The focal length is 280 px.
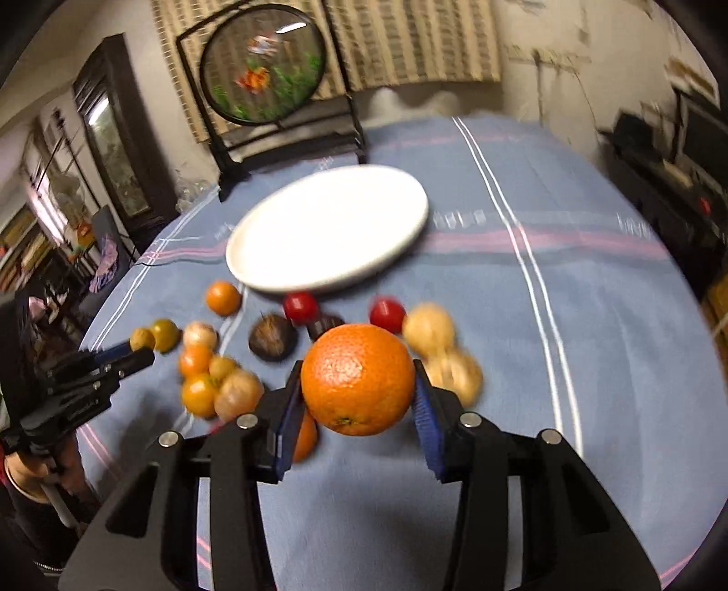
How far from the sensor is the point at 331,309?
0.261 metres

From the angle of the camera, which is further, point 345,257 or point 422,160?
point 422,160

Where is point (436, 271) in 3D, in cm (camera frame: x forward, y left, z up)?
(26.0, -7.3, 2.5)

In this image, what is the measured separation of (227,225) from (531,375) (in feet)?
1.597

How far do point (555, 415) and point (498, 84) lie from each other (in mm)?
1210

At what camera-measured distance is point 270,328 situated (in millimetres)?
231

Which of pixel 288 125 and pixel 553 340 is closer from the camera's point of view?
pixel 553 340

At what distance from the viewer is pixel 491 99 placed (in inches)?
33.04

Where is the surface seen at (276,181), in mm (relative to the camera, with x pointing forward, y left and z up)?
(537, 176, 243)

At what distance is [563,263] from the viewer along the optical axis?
0.220 metres

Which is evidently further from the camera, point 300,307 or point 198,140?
point 198,140

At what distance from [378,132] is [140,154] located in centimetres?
141.0

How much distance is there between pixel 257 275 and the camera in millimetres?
310

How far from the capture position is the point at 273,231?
1.239ft

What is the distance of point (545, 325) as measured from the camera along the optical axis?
0.628ft

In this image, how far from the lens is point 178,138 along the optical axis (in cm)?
116.2

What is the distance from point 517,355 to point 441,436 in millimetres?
149

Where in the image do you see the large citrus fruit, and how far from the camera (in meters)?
[358,380], 0.091 meters
